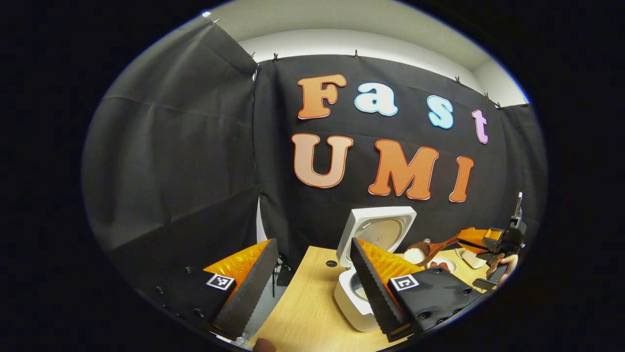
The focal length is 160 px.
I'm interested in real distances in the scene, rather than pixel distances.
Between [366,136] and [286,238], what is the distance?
0.880 m

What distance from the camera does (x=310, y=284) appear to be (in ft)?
1.634

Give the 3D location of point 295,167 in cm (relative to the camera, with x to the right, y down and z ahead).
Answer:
(-8.8, -5.4, 83.5)

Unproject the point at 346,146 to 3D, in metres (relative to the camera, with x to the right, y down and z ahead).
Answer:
(0.173, -0.171, 0.746)

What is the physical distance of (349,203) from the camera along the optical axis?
2.555 ft

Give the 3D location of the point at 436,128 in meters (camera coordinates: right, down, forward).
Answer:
(0.675, -0.299, 0.609)

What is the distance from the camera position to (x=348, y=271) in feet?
1.388

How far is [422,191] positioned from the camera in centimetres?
66.4

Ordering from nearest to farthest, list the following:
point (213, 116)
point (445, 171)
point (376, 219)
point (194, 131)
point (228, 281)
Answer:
point (228, 281) < point (376, 219) < point (194, 131) < point (213, 116) < point (445, 171)

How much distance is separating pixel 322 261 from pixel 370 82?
3.660 ft

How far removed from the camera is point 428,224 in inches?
25.97

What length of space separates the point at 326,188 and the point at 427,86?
955 millimetres

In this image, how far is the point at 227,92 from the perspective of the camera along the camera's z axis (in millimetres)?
583

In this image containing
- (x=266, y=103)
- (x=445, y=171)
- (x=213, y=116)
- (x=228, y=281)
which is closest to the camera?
(x=228, y=281)

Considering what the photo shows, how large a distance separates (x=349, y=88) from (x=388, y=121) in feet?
0.987

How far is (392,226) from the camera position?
368 millimetres

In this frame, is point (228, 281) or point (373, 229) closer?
point (228, 281)

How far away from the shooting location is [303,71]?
76.5 centimetres

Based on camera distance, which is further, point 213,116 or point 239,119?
point 239,119

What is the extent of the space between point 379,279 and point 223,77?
0.912 meters

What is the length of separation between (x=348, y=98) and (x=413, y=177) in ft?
1.907

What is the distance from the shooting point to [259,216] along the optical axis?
939 mm
